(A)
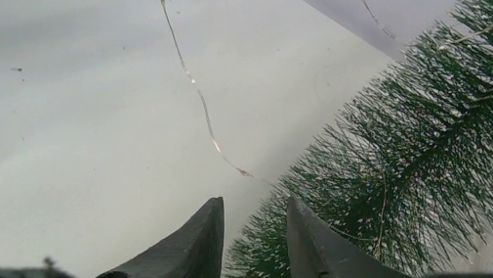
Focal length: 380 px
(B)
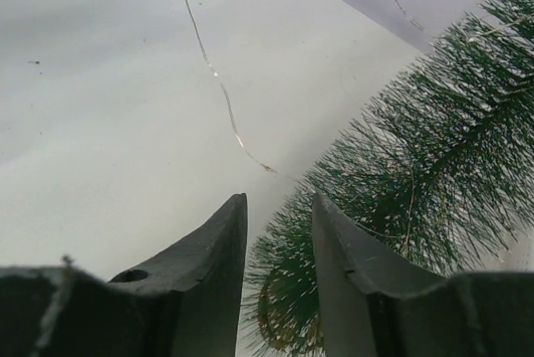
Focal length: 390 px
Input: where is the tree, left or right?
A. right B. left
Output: A. right
